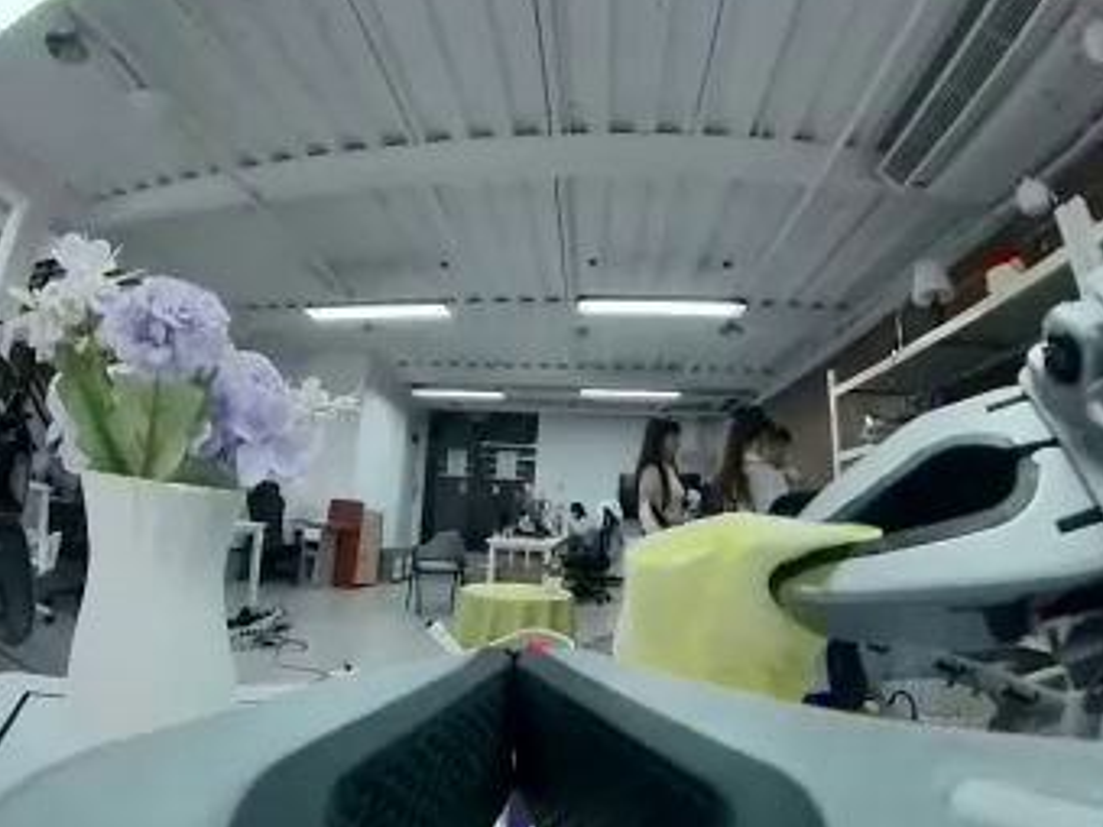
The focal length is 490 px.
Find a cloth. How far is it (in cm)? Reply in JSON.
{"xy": [491, 608], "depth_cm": 190.4}
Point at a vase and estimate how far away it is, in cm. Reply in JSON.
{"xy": [150, 659], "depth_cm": 16.5}
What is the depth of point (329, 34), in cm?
173.7
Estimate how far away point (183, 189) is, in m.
2.679
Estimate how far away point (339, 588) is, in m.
4.919
